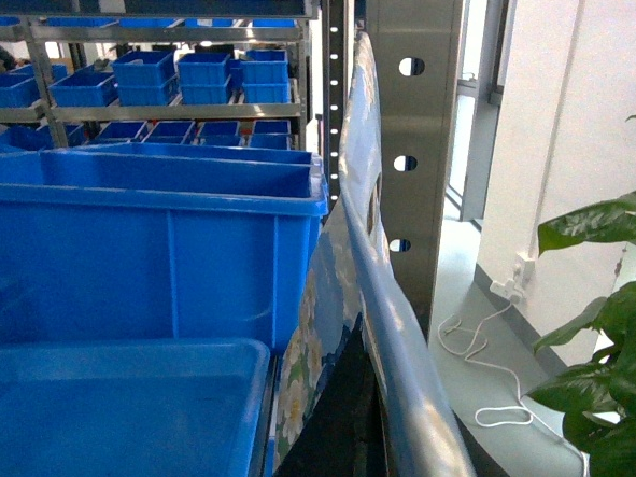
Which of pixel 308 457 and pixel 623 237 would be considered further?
pixel 623 237

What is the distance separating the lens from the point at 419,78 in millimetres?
234

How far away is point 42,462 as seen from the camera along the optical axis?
32.7cm

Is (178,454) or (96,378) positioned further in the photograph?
(96,378)

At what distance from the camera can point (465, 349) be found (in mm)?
1639

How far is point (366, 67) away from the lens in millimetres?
122

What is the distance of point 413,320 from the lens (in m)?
0.081

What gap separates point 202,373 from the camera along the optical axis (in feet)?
1.361

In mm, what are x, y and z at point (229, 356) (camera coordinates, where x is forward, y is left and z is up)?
(416, 84, -114)

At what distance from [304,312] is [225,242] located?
0.915 feet

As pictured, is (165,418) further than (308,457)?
Yes

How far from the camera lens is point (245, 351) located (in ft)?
1.363

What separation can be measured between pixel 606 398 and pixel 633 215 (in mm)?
407

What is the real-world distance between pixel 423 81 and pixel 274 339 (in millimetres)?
296

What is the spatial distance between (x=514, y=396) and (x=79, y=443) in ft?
4.721

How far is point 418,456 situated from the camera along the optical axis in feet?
0.210

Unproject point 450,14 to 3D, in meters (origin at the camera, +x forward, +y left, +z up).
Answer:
(0.225, -0.070, 0.119)

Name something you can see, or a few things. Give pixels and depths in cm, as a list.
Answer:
- green plant (616, 331): 86.2 cm
- steel post (411, 136): 24.5 cm
